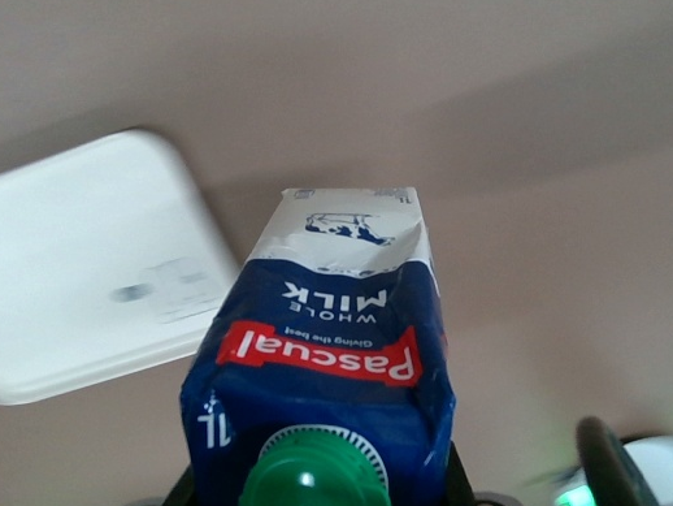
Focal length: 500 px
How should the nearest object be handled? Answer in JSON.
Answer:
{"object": "carton", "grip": "gentle but firm, on the sides", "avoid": "squeezing hard or tipping it if open"}
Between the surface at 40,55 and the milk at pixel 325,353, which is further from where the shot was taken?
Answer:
the surface at 40,55
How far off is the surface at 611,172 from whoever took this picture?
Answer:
43.0 cm
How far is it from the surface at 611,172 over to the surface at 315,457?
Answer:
42.0 cm
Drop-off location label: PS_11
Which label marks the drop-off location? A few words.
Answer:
The label is PS_11
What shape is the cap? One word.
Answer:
Round
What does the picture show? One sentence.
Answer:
A blue and white carton of Pascual whole milk with a green cap is seen close up, with a white rounded object to its left.
